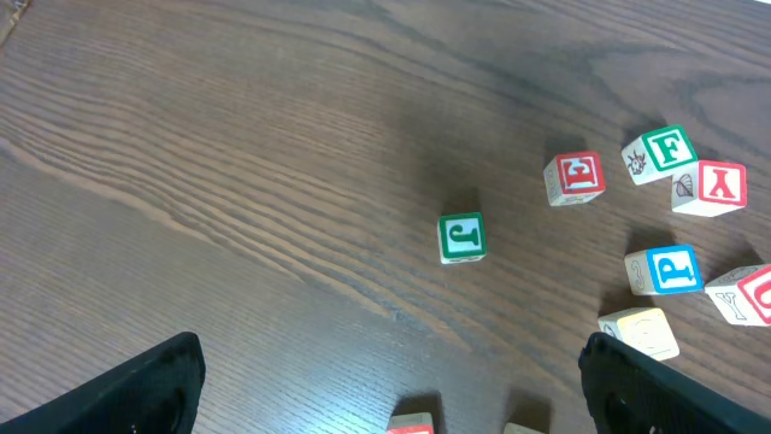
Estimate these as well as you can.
Suppose the image is mirrored top-to-bottom; is the cube at 663,267 then positioned lower in it than the block at 659,151?
No.
To centre the block at 659,151, which direction would be counterproductive to pan, right or left?
Left.
